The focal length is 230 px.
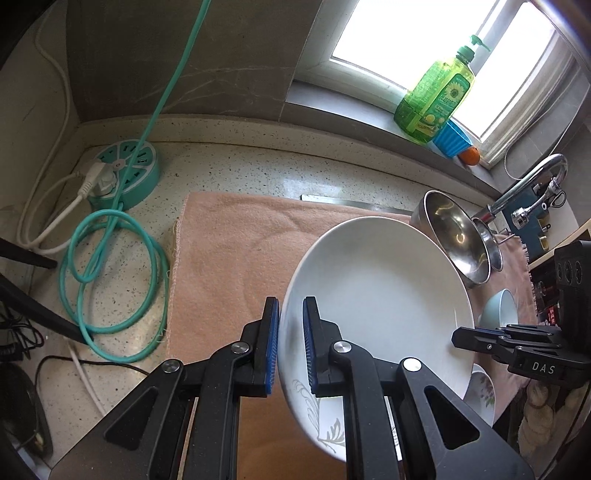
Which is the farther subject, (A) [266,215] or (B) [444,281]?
(A) [266,215]

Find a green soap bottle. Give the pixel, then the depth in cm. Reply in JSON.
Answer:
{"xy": [435, 92], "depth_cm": 27.9}

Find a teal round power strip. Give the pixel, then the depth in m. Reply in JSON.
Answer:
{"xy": [126, 173], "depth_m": 0.200}

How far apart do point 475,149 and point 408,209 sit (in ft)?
1.05

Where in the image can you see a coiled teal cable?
(110, 273)

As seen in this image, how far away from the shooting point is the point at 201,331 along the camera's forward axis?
166mm

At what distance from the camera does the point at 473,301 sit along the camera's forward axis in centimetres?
28.6

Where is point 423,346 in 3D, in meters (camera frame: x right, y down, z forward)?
(0.113, 0.086, 0.156)

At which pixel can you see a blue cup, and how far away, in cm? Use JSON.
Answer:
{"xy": [453, 138], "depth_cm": 37.2}

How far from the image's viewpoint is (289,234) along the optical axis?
9.50 inches

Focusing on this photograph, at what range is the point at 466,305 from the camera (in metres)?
0.16

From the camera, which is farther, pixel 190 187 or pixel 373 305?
pixel 190 187

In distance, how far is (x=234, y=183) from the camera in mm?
297

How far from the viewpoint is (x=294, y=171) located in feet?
1.12

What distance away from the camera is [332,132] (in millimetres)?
346

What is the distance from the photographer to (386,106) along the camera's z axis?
0.40 meters

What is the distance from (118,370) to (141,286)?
0.10 meters

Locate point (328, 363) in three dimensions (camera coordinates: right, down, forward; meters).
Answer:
(0.013, 0.042, 0.072)

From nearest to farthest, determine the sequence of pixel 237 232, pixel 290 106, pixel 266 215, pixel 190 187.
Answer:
pixel 237 232 < pixel 266 215 < pixel 190 187 < pixel 290 106

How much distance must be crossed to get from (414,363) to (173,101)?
1.255ft

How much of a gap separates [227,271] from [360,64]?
1.544ft

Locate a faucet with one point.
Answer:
[521, 184]

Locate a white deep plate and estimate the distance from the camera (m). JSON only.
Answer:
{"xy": [376, 295], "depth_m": 0.161}
